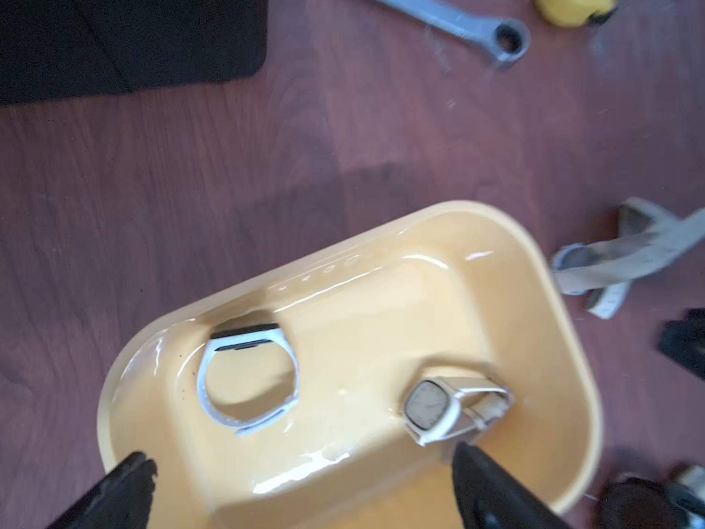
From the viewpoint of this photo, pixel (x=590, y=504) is 10.0 inches away.
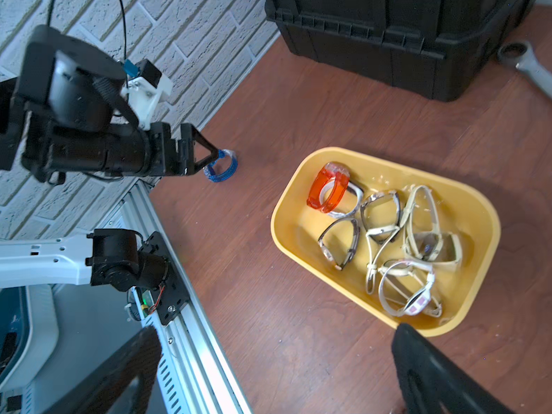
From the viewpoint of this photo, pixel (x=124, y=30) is 19.2 inches away.
